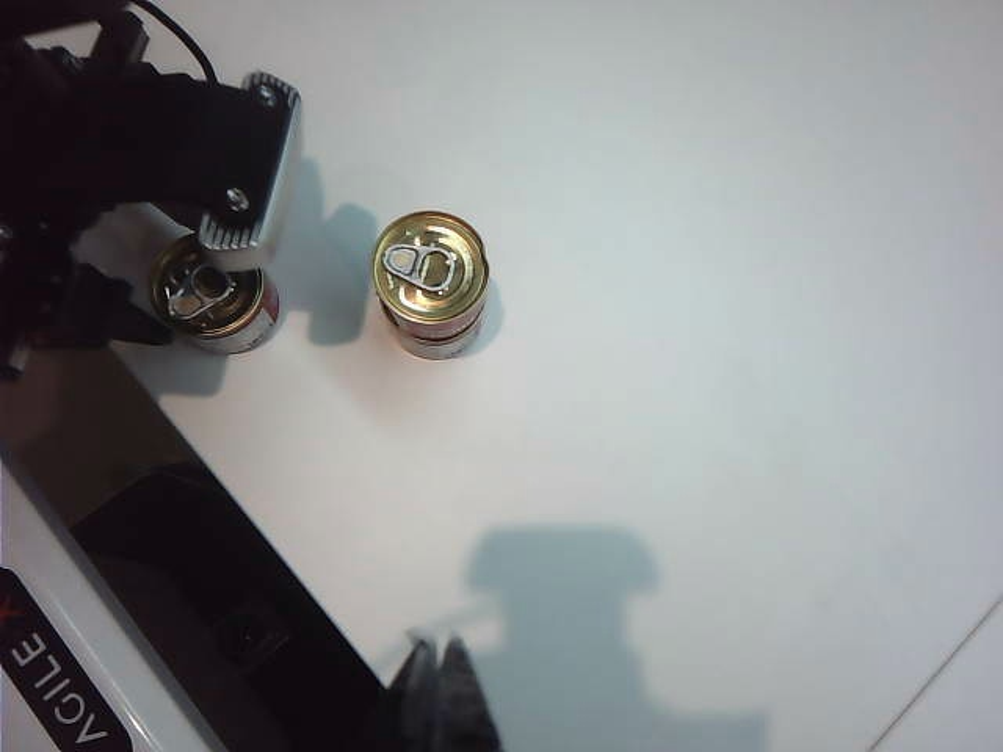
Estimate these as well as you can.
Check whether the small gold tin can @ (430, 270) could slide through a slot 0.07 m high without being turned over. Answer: no
